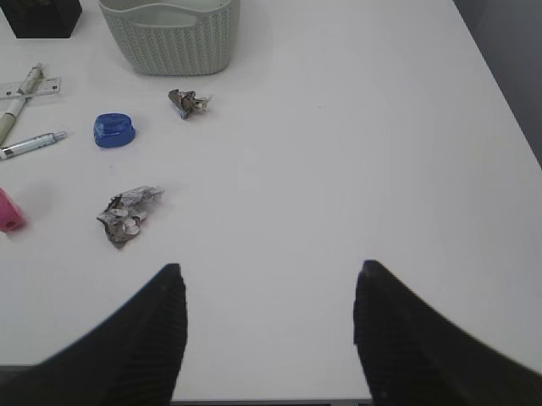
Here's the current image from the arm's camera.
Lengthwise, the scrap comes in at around 2.2 in.
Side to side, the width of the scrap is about 1.3 in.
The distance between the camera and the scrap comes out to 15.0 in.
